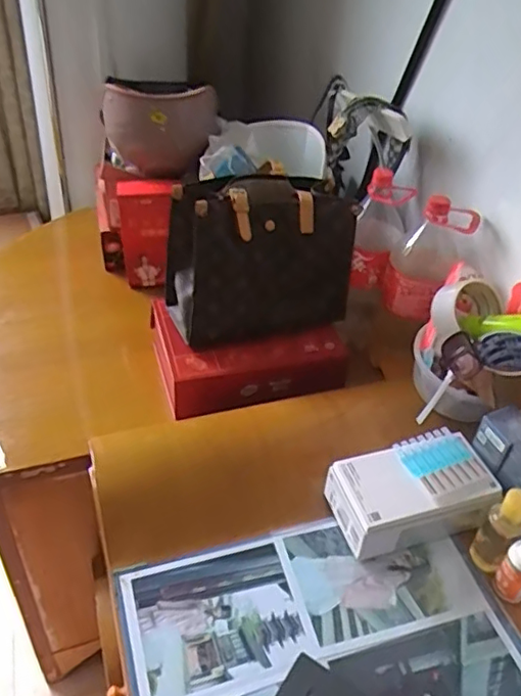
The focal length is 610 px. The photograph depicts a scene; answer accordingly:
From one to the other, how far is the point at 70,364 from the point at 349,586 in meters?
0.617

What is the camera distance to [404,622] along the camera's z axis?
66.0 cm

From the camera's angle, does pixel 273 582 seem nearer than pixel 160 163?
Yes

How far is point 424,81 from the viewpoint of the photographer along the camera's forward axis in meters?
1.031

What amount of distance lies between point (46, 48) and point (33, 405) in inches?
31.98

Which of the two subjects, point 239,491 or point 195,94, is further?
point 195,94

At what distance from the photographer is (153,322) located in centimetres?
109.6

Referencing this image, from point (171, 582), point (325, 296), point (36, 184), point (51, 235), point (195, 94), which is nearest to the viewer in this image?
point (171, 582)

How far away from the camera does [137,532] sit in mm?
756

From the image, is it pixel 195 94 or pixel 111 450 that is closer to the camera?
pixel 111 450

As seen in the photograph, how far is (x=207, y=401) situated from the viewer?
3.043 feet

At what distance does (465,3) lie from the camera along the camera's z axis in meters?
0.888

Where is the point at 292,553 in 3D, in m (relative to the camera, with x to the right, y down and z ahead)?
(0.037, 0.237, 0.715)

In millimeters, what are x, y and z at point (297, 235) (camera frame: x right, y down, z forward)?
(57, -173, 937)

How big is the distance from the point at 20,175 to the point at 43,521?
1.203 m

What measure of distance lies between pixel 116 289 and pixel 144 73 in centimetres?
71.2

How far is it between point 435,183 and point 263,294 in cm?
35.0

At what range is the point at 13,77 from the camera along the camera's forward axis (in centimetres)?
157.0

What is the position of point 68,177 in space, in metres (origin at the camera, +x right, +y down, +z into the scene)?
(-0.545, -0.486, 1.748)

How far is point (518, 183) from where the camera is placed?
2.801 ft

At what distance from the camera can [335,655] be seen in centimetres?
62.9

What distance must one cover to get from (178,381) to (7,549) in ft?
1.241

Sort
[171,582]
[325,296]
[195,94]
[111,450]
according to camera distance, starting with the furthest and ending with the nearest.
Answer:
[195,94] > [325,296] > [111,450] > [171,582]
